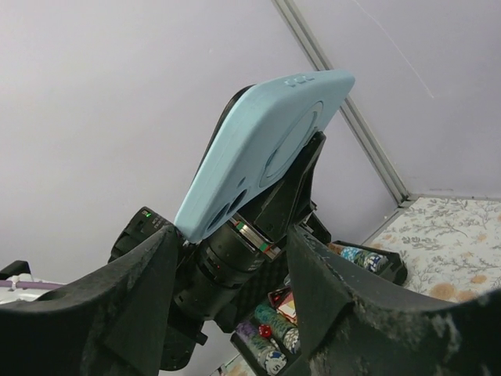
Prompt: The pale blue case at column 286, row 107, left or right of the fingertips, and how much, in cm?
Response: The sideways correction needed to align the end effector with the pale blue case at column 286, row 107 is 2.1 cm to the right.

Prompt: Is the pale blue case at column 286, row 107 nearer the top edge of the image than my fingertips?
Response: Yes.

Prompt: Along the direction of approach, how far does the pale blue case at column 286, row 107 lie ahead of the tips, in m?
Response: In the pointing direction, the distance still to close between the jaws and the pale blue case at column 286, row 107 is 0.026 m.

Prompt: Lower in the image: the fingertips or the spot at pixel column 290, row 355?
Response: In the image, the spot at pixel column 290, row 355 appears lower than the fingertips.

